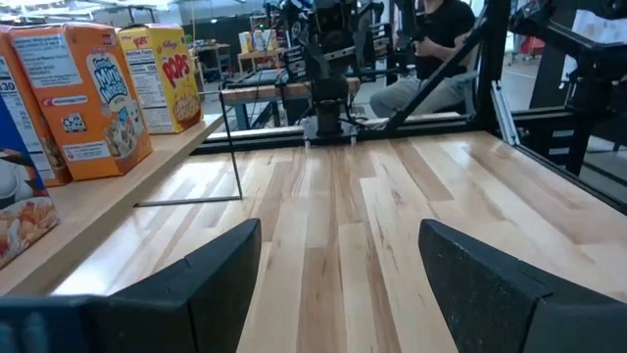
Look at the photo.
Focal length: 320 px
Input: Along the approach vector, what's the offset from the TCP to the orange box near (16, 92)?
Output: 14.6 cm
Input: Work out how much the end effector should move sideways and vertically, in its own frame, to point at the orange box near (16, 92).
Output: left by 23.5 cm / up by 3.6 cm
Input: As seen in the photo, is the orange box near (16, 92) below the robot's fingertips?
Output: no
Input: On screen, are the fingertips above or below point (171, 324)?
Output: above
